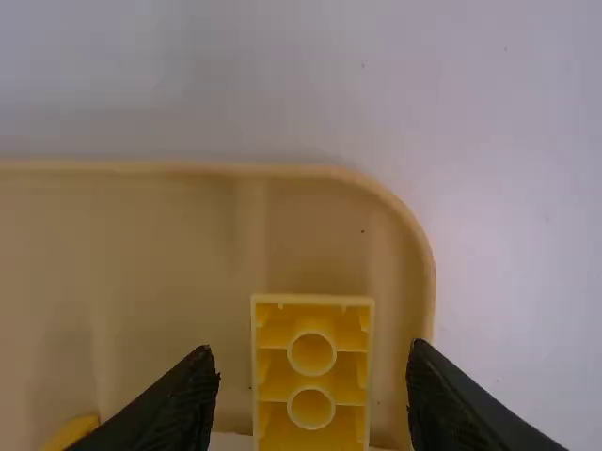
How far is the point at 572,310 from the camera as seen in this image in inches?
4.58

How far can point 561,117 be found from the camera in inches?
4.23

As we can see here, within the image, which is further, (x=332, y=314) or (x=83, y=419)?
(x=83, y=419)

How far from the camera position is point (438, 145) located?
0.111 metres

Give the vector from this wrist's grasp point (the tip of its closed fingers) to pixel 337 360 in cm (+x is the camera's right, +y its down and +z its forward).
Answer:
(0.7, 0.0, 0.3)

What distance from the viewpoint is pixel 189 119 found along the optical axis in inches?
4.55

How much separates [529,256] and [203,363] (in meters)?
0.101

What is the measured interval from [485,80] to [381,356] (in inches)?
3.58

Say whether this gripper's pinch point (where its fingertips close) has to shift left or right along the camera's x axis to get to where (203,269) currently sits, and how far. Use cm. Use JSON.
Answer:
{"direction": "left", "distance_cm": 3.5}

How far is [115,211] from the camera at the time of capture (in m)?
0.120

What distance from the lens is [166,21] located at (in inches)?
4.39

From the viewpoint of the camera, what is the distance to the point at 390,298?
116 mm

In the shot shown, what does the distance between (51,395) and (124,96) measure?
111 mm

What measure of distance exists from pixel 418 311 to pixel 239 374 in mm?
64

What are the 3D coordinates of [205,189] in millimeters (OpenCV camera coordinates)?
(-33, -13, 116)

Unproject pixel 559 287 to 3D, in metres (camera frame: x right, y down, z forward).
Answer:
(0.079, 0.019, 0.116)

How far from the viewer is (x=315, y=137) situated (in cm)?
11.3

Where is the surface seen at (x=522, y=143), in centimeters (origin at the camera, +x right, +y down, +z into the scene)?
(6.4, -2.6, 10.9)

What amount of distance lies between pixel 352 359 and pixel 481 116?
0.080 meters

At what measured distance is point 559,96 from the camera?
0.106 m

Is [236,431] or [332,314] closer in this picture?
[332,314]

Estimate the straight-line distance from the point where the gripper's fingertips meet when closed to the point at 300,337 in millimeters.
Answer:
7

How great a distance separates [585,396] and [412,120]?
0.107 meters

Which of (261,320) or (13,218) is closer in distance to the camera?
(261,320)

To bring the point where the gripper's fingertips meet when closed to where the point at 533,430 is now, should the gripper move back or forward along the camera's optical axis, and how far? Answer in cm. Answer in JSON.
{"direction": "back", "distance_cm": 4.0}
